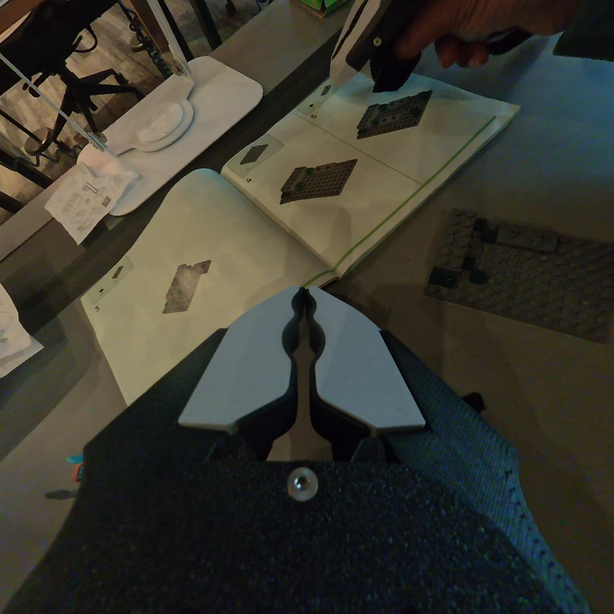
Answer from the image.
Operator: Which of pixel [375, 156] and pixel [314, 35] is the camera farther from? Answer in JSON.
Robot: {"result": "pixel [314, 35]"}
Operator: Which of pixel [186, 134] and pixel [109, 305] is the camera farther from? Answer in JSON.
Robot: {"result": "pixel [186, 134]"}
Operator: Which of pixel [84, 122] and pixel [598, 592] is the camera farther from? Answer in JSON.
Robot: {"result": "pixel [84, 122]"}
